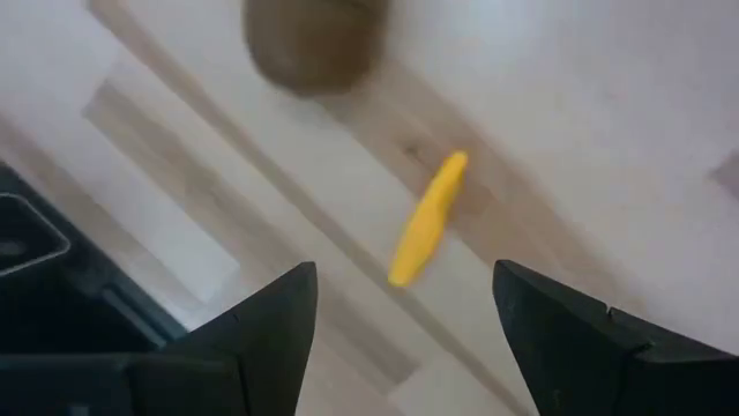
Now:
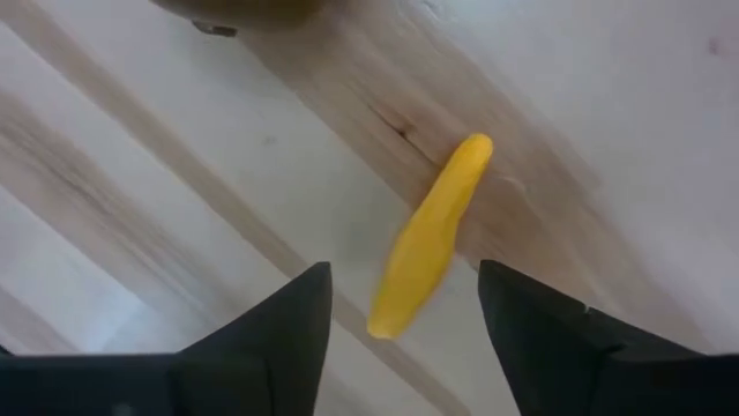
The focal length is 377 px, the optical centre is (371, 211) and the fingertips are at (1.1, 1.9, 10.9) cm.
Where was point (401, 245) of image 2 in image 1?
[408, 220]
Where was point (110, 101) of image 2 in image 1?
[232, 137]
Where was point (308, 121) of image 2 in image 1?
[352, 145]
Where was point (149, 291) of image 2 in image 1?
[245, 256]
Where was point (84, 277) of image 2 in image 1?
[205, 247]
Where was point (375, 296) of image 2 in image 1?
[394, 256]
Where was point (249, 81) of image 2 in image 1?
[317, 122]
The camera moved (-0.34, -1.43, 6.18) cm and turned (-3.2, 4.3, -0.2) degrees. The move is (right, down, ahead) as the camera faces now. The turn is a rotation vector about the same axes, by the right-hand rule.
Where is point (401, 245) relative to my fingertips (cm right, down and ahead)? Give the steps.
In image 1: (408, 220)
Lens distortion: small
Without the rotation = (408, 220) rotated by (3.2, -4.3, 0.2) degrees = (380, 199)
Shift in y = 199 - 245 = -46 px
Pixels from centre = 199 - 211 = -12 px
Depth = (focal length · move down - pixels from centre · move ahead) / shift = (377 · (-1.43) - (-12) · 6.18) / (-46) = (-539.11 - (-74.16)) / (-46) = -464.95 / (-46) = 10.1 cm
Right of the camera = (x - centre x) · depth / focal length = (401 - 371) · 10.1 / 377 = 0.8 cm
Down from the camera = (y - centre y) · depth / focal length = (245 - 211) · 10.1 / 377 = 0.9 cm
Offset = (right, down, depth) - fingertips = (0.8, 0.9, 10.1) - (1.1, 1.9, 10.9) = (-0.3, -1.0, -0.8) cm
Between the fingers? maybe
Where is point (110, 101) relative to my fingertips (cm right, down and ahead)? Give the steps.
In image 1: (232, 137)
Lens distortion: small
Without the rotation = (232, 137) rotated by (3.2, -4.3, 0.2) degrees = (197, 112)
Shift in x = 197 - 110 = 87 px
Pixels from centre = 197 - 371 = -174 px
Depth = (focal length · move right - pixels from centre · move ahead) / shift = (377 · (-0.34) - (-174) · 6.18) / 87 = (-128.18 - (-1075.32)) / 87 = 947.14 / 87 = 10.9 cm
Right of the camera = (x - centre x) · depth / focal length = (110 - 371) · 10.9 / 377 = -7.5 cm
Down from the camera = (y - centre y) · depth / focal length = (101 - 211) · 10.9 / 377 = -3.2 cm
Offset = (right, down, depth) - fingertips = (-7.5, -3.2, 10.9) - (1.1, 1.9, 10.9) = (-8.6, -5.1, 0.0) cm
Between the fingers? no
